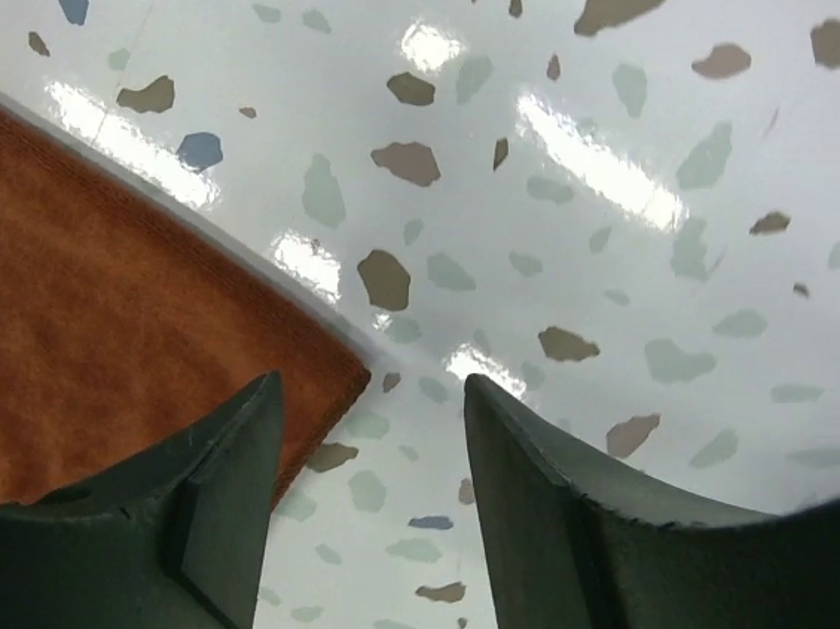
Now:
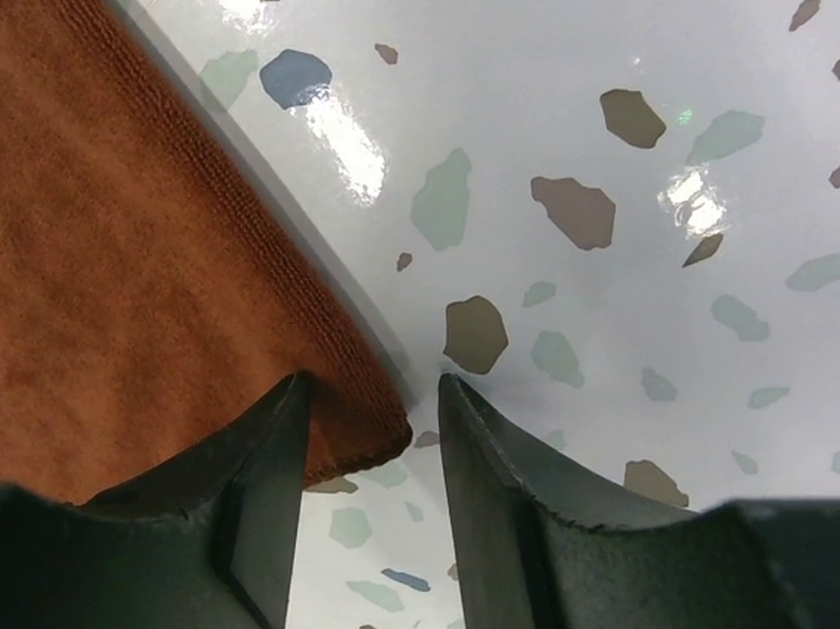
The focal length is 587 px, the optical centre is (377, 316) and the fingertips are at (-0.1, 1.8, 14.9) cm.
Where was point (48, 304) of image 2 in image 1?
[79, 385]
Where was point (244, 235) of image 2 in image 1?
[195, 262]
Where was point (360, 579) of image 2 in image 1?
[396, 540]
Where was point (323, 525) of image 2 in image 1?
[346, 500]
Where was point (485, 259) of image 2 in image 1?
[366, 221]
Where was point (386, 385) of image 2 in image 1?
[339, 347]
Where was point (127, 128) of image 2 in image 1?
[98, 221]
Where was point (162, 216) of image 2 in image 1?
[140, 276]
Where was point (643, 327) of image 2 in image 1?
[492, 224]
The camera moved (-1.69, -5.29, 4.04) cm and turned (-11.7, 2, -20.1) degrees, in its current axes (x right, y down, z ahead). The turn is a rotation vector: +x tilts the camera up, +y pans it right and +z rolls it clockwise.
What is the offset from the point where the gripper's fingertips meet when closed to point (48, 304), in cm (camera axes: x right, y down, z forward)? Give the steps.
Match in image 1: (79, 385)
Lens distortion: small
Without the rotation = (79, 385) rotated by (11.7, -2, 20.1) degrees = (64, 153)
Disparity in y = 153 − 304 = -151 px
Pixels from centre = 153 − 316 = -163 px
Depth = (focal length × move down − pixels from centre × move ahead) ÷ disparity = (587 × (-5.29) − (-163) × 4.04) ÷ (-151) = (-3105.23 − (-658.52)) ÷ (-151) = -2446.71 ÷ (-151) = 16.2 cm
Right of the camera = (x − centre x) × depth ÷ focal length = (48 − 377) × 16.2 ÷ 587 = -9.1 cm
Down from the camera = (y − centre y) × depth ÷ focal length = (304 − 316) × 16.2 ÷ 587 = -0.3 cm
Offset = (right, down, depth) − fingertips = (-9.1, -0.3, 16.2) − (-0.1, 1.8, 14.9) = (-9.0, -2.1, 1.3) cm
Would closing now pinch that exact spot? no
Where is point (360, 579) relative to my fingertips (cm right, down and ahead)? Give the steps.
Match in image 1: (396, 540)
Lens distortion: small
Without the rotation = (396, 540) rotated by (11.7, -2, 20.1) degrees = (321, 403)
Disparity in y = 403 − 579 = -176 px
Pixels from centre = 403 − 316 = 87 px
Depth = (focal length × move down − pixels from centre × move ahead) ÷ disparity = (587 × (-5.29) − 87 × 4.04) ÷ (-176) = (-3105.23 − 351.48) ÷ (-176) = -3456.71 ÷ (-176) = 19.6 cm
Right of the camera = (x − centre x) × depth ÷ focal length = (360 − 377) × 19.6 ÷ 587 = -0.6 cm
Down from the camera = (y − centre y) × depth ÷ focal length = (579 − 316) × 19.6 ÷ 587 = 8.8 cm
Offset = (right, down, depth) − fingertips = (-0.6, 8.8, 19.6) − (-0.1, 1.8, 14.9) = (-0.5, 7.0, 4.7) cm
Would closing now pinch that exact spot? no
